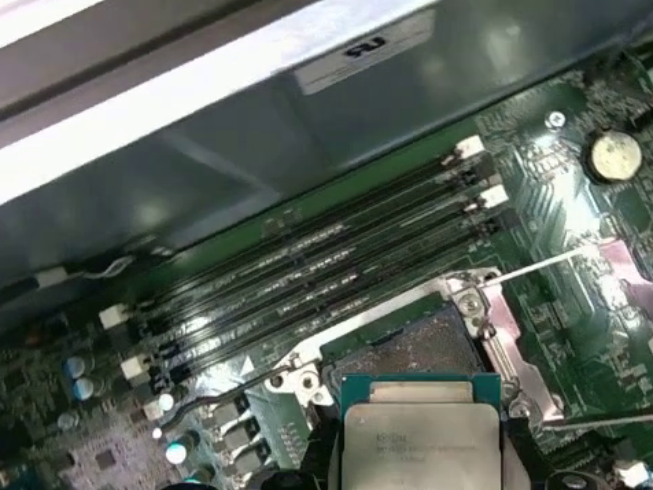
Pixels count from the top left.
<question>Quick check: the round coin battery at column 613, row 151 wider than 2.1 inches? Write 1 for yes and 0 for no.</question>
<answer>0</answer>
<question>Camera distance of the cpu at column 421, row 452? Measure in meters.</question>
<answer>From the viewpoint of this photo, the cpu at column 421, row 452 is 0.148 meters away.</answer>
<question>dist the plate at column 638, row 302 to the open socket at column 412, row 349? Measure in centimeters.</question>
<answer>Measured point to point, the plate at column 638, row 302 and the open socket at column 412, row 349 are 8.5 centimeters apart.</answer>
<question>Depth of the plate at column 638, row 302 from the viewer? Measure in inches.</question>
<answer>The depth of the plate at column 638, row 302 is 6.8 inches.</answer>
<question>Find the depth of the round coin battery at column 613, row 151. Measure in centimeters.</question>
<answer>The camera is separated from the round coin battery at column 613, row 151 by 21.6 centimeters.</answer>
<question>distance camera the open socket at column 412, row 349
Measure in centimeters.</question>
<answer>The distance between the lens and the open socket at column 412, row 349 is 21.4 centimeters.</answer>
